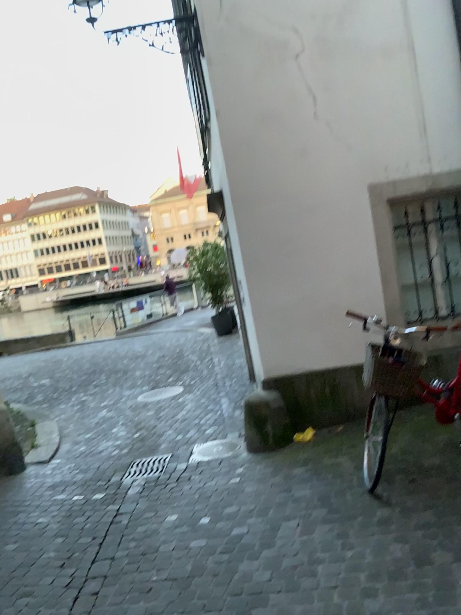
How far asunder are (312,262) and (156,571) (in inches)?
112

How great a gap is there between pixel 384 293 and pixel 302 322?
78cm

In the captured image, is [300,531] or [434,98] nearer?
[300,531]

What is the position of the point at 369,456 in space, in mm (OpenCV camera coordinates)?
(831, 921, 3031)

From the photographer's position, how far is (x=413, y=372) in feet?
9.94

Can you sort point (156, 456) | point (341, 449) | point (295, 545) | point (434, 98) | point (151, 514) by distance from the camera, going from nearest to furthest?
point (295, 545) → point (151, 514) → point (341, 449) → point (434, 98) → point (156, 456)

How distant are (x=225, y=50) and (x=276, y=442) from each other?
3.45 meters

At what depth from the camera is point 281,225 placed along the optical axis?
4617mm

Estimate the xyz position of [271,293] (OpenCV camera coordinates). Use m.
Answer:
(0.38, -0.07, 4.70)

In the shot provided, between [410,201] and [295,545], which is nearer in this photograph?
[295,545]

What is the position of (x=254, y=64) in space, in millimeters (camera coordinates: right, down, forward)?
(220, -2067, 4492)

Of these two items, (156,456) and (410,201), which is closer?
(410,201)

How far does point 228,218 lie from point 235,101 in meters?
1.03

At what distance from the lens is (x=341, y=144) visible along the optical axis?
14.8ft

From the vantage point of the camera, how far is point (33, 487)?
451cm

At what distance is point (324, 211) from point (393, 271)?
852mm

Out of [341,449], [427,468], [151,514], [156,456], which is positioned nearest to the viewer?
[427,468]

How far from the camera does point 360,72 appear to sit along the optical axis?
4445 millimetres

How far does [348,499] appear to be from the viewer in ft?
10.4

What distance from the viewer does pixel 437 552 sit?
2438mm

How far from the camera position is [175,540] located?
10.3 feet

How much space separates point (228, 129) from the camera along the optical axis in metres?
4.55

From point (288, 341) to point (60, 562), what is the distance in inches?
101
